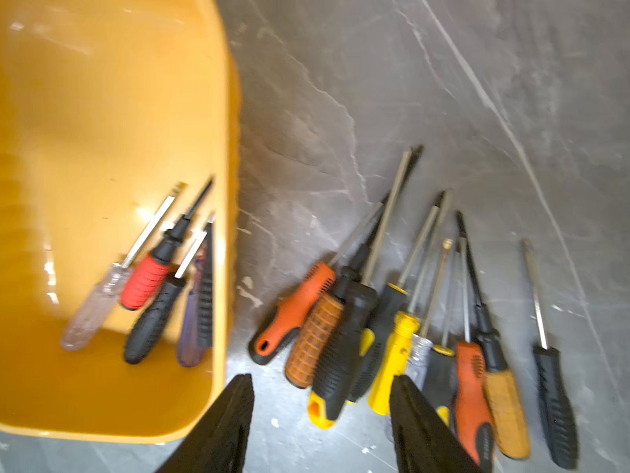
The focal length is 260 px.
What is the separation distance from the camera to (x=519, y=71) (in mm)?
196

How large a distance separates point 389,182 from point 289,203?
0.256 feet

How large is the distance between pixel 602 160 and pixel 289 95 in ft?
0.764

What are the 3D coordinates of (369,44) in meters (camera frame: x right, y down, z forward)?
(0.042, -0.137, 0.203)

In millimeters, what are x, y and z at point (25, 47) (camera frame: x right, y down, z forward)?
(-175, -106, 158)

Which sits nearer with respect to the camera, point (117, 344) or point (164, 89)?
point (164, 89)

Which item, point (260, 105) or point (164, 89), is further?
point (260, 105)

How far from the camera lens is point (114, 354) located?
19.4 centimetres

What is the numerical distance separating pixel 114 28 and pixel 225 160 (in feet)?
0.423

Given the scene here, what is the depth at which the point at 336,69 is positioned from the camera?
20.5cm

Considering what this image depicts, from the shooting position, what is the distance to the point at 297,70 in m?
0.207

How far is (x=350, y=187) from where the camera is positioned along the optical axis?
206 mm

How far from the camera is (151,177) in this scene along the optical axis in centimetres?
19.1

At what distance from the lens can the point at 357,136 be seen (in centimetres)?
20.5

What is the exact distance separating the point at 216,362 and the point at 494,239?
0.671 feet

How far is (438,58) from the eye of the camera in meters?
0.200

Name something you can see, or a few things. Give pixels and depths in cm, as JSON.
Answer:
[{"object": "box", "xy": [100, 217], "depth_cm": 19.2}]

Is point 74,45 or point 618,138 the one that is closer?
point 74,45
